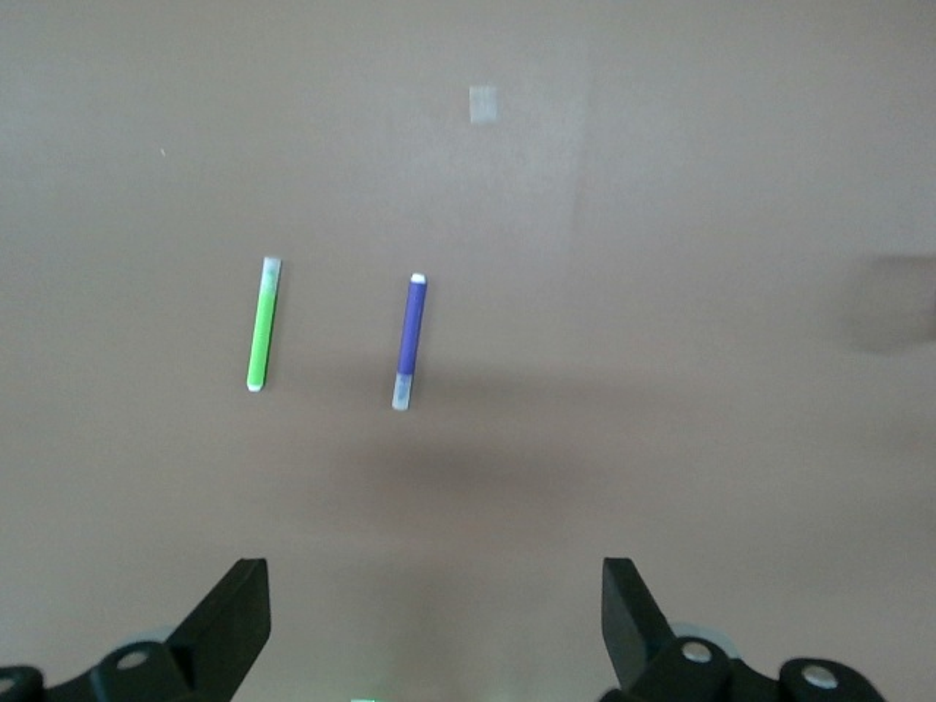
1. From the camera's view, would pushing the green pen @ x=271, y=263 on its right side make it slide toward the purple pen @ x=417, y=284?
no
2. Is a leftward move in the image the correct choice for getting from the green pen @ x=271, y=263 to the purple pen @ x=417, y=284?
no
